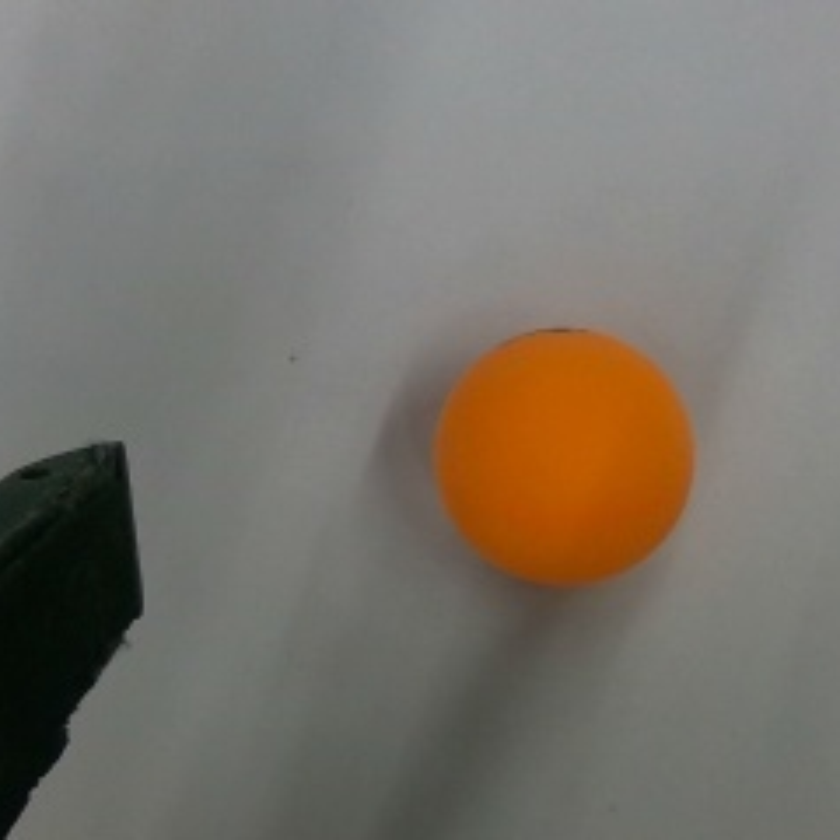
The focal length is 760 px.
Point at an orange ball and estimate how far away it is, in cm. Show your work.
Location: (561, 456)
Opposite edges: (432, 458), (694, 458)
Size in the image = 694 − 432 = 262 px
Real size ≈ 4.1 cm
Distance = focal length × real size ÷ size in the image = 760 × 4.1 ÷ 262 = 11.9 cm
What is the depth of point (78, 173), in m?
0.154
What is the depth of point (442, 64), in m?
0.147
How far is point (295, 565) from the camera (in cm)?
15.5
